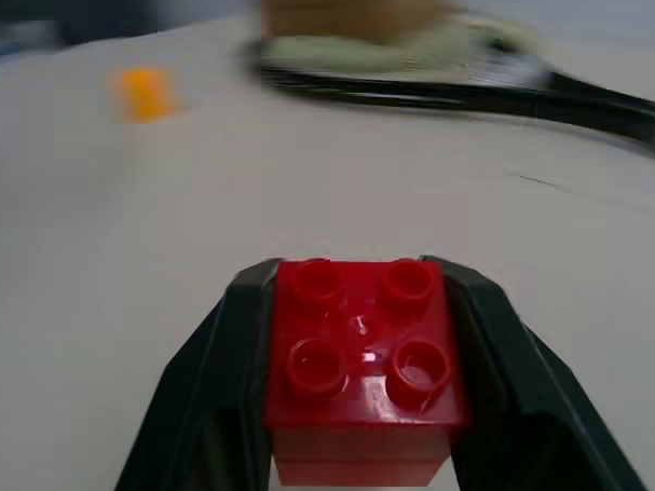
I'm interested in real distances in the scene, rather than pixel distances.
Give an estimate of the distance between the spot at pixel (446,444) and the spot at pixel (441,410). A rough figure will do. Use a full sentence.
distance from the spot at pixel (446,444) to the spot at pixel (441,410) is roughly 1 centimeter
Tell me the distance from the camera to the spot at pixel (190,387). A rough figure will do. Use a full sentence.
The camera depth at the spot at pixel (190,387) is 6 centimeters.
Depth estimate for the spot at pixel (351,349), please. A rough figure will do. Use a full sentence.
The camera sees the spot at pixel (351,349) at a depth of 7 centimeters.
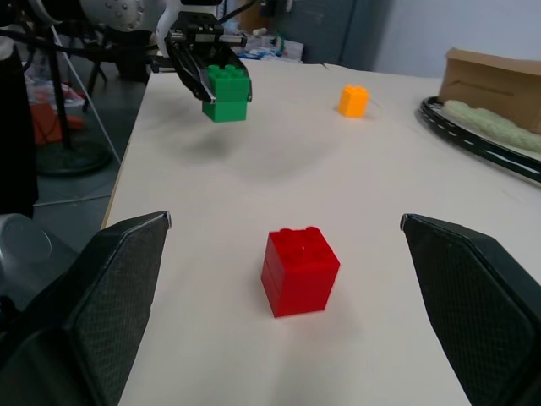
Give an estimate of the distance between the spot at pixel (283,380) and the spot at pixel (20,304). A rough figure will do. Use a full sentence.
distance from the spot at pixel (283,380) to the spot at pixel (20,304) is roughly 31 centimeters
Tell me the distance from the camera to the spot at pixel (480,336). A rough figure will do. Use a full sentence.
The camera depth at the spot at pixel (480,336) is 7 centimeters.
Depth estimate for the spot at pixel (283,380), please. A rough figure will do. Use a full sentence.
The camera sees the spot at pixel (283,380) at a depth of 16 centimeters.
